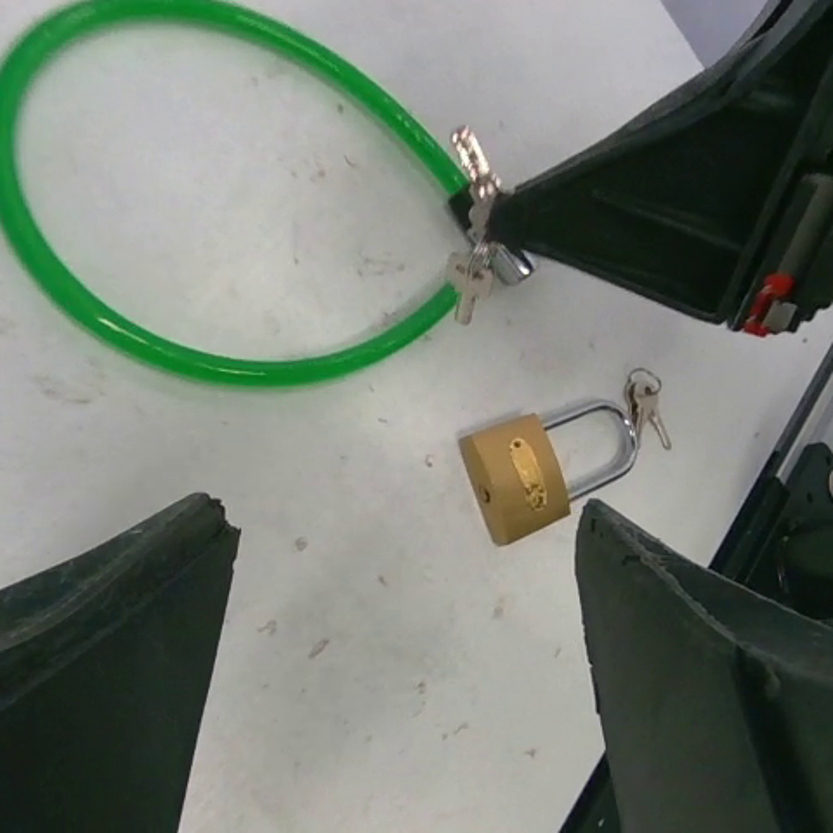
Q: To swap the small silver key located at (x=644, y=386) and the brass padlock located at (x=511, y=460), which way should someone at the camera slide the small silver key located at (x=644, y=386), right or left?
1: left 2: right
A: 1
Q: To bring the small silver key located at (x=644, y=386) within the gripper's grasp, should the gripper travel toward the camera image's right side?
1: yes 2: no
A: 1
